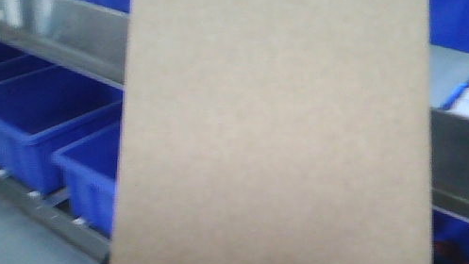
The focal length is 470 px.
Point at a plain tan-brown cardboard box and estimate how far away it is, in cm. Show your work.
Location: (273, 189)
Edge pixels: (119, 169), (429, 169)
Apparent size = 429 - 119 = 310 px
Physical size: about 5.5 cm
Depth = focal length * physical size / apparent size = 470 * 5.5 / 310 = 8.3 cm
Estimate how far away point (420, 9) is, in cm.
8.8
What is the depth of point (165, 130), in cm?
8.4
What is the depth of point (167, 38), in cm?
8.7
